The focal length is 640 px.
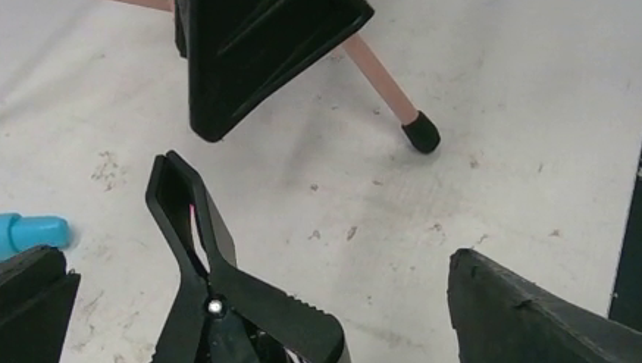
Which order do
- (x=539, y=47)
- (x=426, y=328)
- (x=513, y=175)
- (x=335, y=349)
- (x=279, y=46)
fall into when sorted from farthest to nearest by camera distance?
(x=539, y=47) → (x=513, y=175) → (x=426, y=328) → (x=279, y=46) → (x=335, y=349)

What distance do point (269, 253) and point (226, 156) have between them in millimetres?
89

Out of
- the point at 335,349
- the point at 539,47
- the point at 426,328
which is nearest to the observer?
the point at 335,349

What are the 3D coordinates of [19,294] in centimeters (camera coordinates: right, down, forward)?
(-5.7, 2.1, 11.6)

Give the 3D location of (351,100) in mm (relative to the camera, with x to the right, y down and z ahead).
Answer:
(22, -60, 480)

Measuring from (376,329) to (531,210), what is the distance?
4.96 inches

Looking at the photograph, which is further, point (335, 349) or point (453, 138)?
point (453, 138)

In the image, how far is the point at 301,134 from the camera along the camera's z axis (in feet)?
1.53

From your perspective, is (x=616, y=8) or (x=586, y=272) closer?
(x=586, y=272)

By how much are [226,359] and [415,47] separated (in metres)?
0.40

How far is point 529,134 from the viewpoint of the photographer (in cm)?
44.5

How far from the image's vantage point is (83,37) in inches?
22.03

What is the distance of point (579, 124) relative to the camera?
445 mm

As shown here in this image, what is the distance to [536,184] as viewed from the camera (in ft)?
1.38

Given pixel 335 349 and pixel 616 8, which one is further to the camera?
pixel 616 8

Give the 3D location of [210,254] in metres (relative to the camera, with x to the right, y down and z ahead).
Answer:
(-0.028, 0.019, 0.160)

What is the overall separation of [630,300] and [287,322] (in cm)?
29.4

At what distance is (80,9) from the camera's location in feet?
1.91

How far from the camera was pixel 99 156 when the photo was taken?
478 mm

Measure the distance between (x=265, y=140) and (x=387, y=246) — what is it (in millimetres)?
125

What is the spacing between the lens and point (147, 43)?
1.785 feet

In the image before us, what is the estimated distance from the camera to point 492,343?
0.12 m

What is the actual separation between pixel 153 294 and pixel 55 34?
0.29m
